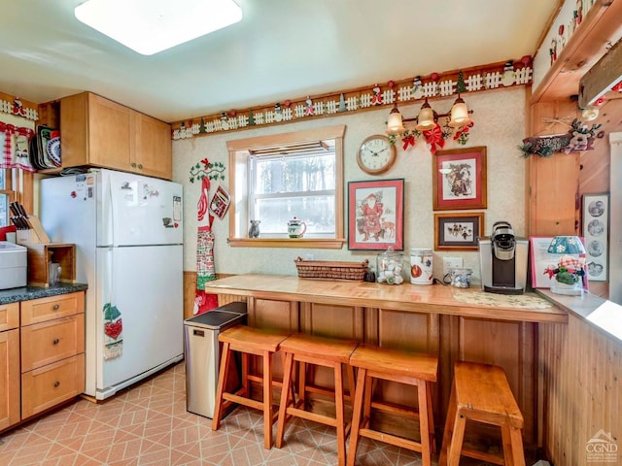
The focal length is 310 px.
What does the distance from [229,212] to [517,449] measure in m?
2.56

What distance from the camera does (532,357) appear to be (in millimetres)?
1740

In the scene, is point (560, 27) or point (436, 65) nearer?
point (560, 27)

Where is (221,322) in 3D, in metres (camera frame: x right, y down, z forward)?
(-0.64, 0.64, 2.20)

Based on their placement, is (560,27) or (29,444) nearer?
(560,27)

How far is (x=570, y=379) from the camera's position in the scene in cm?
144

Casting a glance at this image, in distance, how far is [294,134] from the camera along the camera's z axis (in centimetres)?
265

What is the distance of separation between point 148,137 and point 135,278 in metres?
1.31

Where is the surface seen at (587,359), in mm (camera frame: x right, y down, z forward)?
(1131, 519, 1269)

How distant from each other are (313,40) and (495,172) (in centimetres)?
145

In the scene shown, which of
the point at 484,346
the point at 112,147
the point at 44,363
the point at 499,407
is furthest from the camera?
the point at 112,147

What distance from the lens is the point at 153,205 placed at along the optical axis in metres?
2.77

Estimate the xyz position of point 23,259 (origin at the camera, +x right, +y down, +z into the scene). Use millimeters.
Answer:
(-2129, 198, 2299)

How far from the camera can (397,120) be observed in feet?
6.93

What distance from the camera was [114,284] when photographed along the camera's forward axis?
2.42 metres

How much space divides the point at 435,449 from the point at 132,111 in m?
3.42

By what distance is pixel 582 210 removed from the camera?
1.87 m

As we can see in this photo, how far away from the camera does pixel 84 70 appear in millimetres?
2080

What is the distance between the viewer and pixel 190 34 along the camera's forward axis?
1599 mm

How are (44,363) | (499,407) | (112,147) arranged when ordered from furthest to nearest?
(112,147) → (44,363) → (499,407)

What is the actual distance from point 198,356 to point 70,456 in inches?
32.7

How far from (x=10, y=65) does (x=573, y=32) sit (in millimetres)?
3150

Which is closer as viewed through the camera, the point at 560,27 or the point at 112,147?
the point at 560,27
